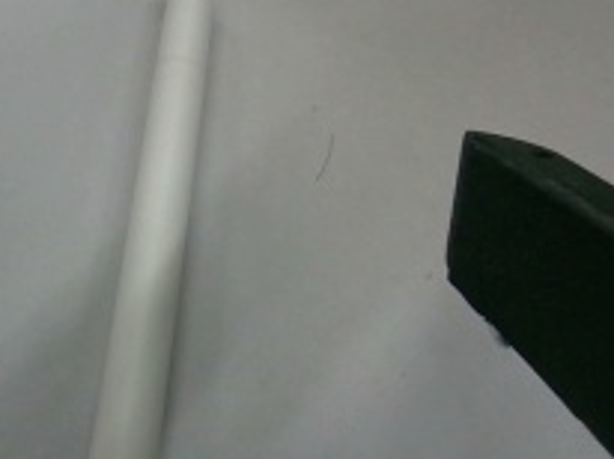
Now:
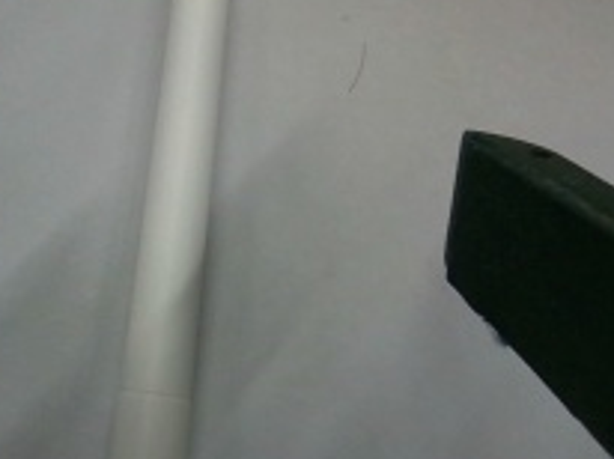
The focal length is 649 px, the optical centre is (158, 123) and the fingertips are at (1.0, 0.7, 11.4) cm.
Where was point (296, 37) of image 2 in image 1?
[268, 125]
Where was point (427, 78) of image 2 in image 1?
[392, 168]
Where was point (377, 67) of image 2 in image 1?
[344, 156]
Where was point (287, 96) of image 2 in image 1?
[258, 182]
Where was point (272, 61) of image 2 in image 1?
[245, 147]
